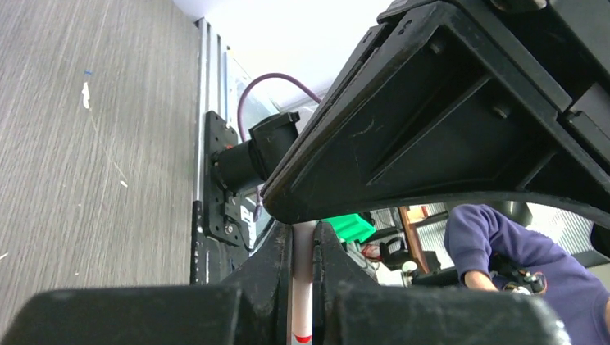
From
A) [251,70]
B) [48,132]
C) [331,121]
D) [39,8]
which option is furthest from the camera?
[251,70]

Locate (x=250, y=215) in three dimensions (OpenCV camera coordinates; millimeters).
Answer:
(-82, 65, 535)

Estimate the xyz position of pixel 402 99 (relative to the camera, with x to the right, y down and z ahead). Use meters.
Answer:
(0.029, -0.022, 0.107)

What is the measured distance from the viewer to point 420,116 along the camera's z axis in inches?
4.25

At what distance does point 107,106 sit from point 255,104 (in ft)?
1.252

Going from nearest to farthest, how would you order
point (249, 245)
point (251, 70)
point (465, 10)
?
point (465, 10), point (249, 245), point (251, 70)

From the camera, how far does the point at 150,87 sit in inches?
17.00

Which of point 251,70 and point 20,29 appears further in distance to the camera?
point 251,70

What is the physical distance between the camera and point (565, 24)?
0.088 m

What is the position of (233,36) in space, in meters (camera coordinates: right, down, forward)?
(-0.135, -0.256, 0.674)

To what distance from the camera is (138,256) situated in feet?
1.069

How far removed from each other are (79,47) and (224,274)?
288 millimetres

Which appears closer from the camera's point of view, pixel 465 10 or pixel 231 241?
pixel 465 10

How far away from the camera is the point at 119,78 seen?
386 mm

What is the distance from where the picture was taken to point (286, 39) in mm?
692

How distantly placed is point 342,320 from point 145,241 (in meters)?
0.350

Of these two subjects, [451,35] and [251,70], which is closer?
[451,35]

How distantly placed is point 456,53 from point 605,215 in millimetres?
75

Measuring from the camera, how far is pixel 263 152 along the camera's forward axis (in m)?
0.442

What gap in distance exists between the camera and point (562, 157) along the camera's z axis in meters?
0.109

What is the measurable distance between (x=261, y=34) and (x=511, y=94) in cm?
64.2

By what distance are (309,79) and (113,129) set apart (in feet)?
1.659

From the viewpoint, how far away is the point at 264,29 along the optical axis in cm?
66.7
